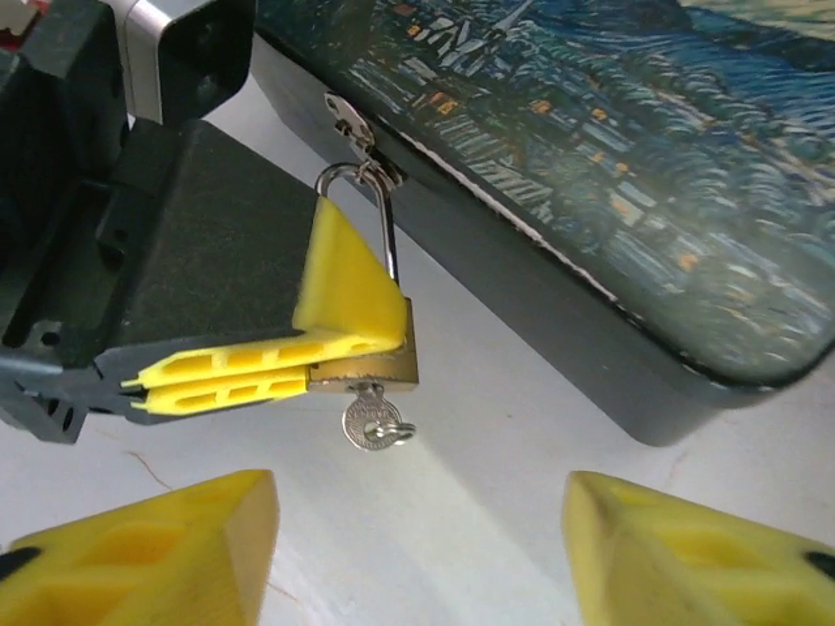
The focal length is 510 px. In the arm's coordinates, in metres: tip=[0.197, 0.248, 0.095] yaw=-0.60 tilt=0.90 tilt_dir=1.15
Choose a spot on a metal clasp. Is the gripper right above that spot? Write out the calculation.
Metal clasp: pixel (347, 124)
Going straight down, the gripper lands at: (476, 514)
Gap right in the picture ≈ -0.024 m
Gap up in the picture ≈ 0.102 m
Picture right, in the arm's axes = (cos(yaw), sin(yaw)) = (cos(-0.60), sin(-0.60)) = (0.825, -0.565)
Picture up, in the arm's axes = (-sin(yaw), cos(yaw)) = (0.565, 0.825)
Move = gap right × picture right + gap up × picture up = -0.024 × (0.825, -0.565) + 0.102 × (0.565, 0.825) = (0.038, 0.098) m
Target = tip + move = (0.197, 0.248) + (0.038, 0.098) = (0.235, 0.346) m
Distance to move = √(0.038² + 0.098²) = 0.105 m
Lined up (within 0.02 m)? 0.105 ≥ 0.02, so no
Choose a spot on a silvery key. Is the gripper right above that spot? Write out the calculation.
Silvery key: pixel (372, 421)
Going straight down, the gripper lands at: (476, 514)
Gap right in the picture ≈ -0.019 m
Gap up in the picture ≈ 0.019 m
Picture right, in the arm's axes = (cos(yaw), sin(yaw)) = (cos(-0.60), sin(-0.60)) = (0.825, -0.565)
Picture up, in the arm's axes = (-sin(yaw), cos(yaw)) = (0.565, 0.825)
Move = gap right × picture right + gap up × picture up = -0.019 × (0.825, -0.565) + 0.019 × (0.565, 0.825) = (-0.005, 0.026) m
Target = tip + move = (0.197, 0.248) + (-0.005, 0.026) = (0.192, 0.274) m
Distance to move = √((-0.005)² + 0.026²) = 0.026 m
Lined up (within 0.02 m)? 0.026 ≥ 0.02, so no
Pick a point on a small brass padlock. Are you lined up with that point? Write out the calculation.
Small brass padlock: pixel (386, 360)
Going straight down, the gripper lands at: (476, 514)
Gap right in the picture ≈ -0.017 m
Gap up in the picture ≈ 0.037 m
Picture right, in the arm's axes = (cos(yaw), sin(yaw)) = (cos(-0.60), sin(-0.60)) = (0.825, -0.565)
Picture up, in the arm's axes = (-sin(yaw), cos(yaw)) = (0.565, 0.825)
Move = gap right × picture right + gap up × picture up = -0.017 × (0.825, -0.565) + 0.037 × (0.565, 0.825) = (0.007, 0.040) m
Target = tip + move = (0.197, 0.248) + (0.007, 0.040) = (0.204, 0.288) m
Distance to move = √(0.007² + 0.040²) = 0.041 m
Lined up (within 0.02 m)? 0.041 ≥ 0.02, so no
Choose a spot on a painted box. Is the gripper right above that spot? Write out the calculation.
Painted box: pixel (613, 144)
Going straight down, the gripper lands at: (476, 514)
Gap right in the picture ≈ 0.044 m
Gap up in the picture ≈ 0.072 m
Picture right, in the arm's axes = (cos(yaw), sin(yaw)) = (cos(-0.60), sin(-0.60)) = (0.825, -0.565)
Picture up, in the arm's axes = (-sin(yaw), cos(yaw)) = (0.565, 0.825)
Move = gap right × picture right + gap up × picture up = 0.044 × (0.825, -0.565) + 0.072 × (0.565, 0.825) = (0.077, 0.035) m
Target = tip + move = (0.197, 0.248) + (0.077, 0.035) = (0.274, 0.283) m
Distance to move = √(0.077² + 0.035²) = 0.085 m
Lined up (within 0.02 m)? 0.085 ≥ 0.02, so no
